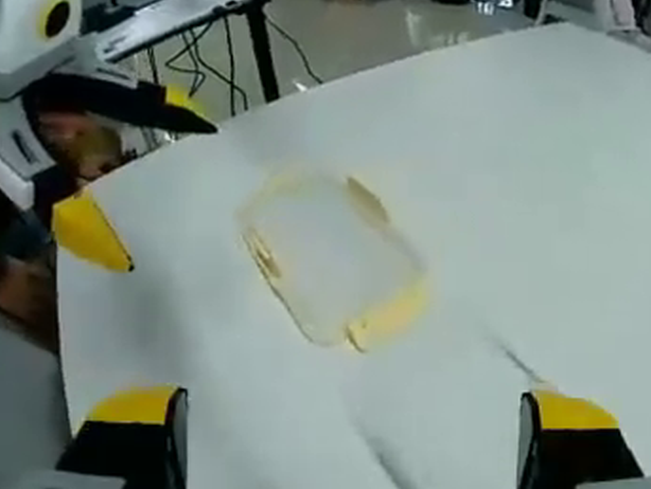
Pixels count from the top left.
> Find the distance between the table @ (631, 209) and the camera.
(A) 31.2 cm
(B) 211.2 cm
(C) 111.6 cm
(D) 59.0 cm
A
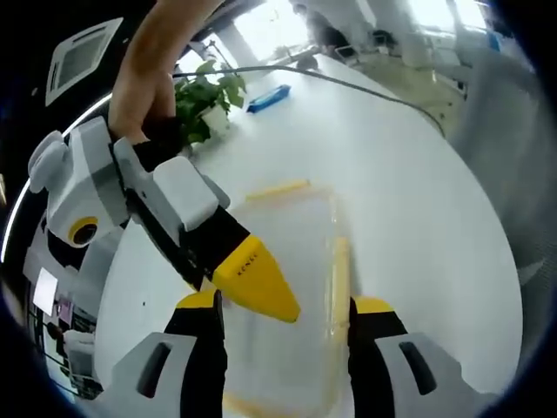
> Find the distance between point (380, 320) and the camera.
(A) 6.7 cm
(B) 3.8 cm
A
